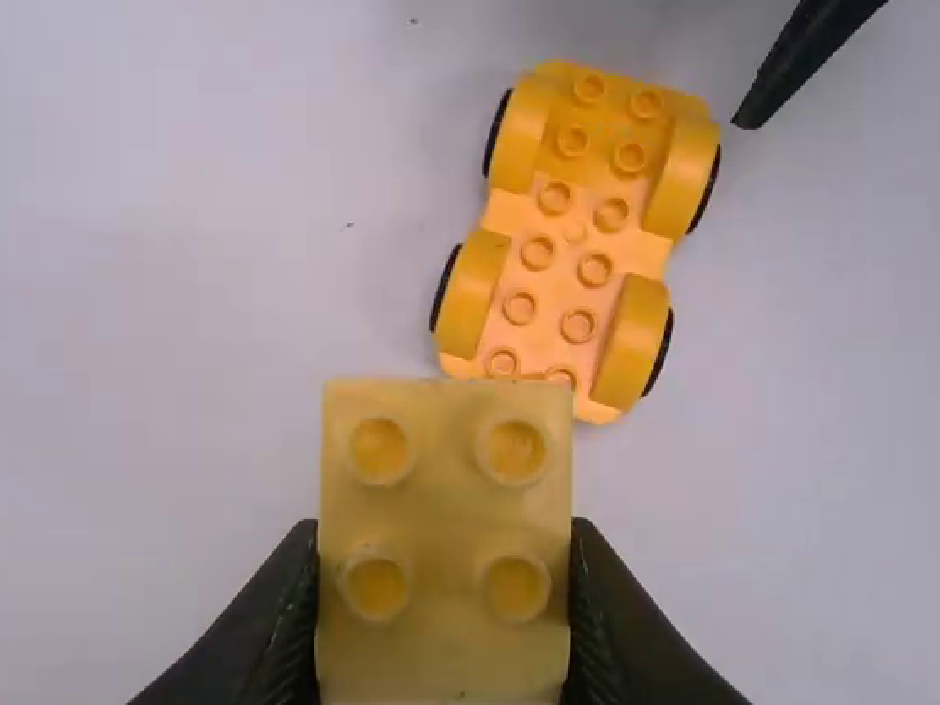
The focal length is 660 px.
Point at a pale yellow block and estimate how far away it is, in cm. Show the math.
Location: (445, 474)
Edge pixels: (320, 542), (568, 546)
Span in pixels = √((568 - 320)² + (546 - 542)²) = 248 px
Actual span ≈ 3.1 cm
Distance = focal length × actual span / span in pixels = 660 × 3.1 / 248 = 8.2 cm
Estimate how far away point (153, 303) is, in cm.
21.0
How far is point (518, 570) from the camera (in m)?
0.08
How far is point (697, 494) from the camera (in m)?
0.19
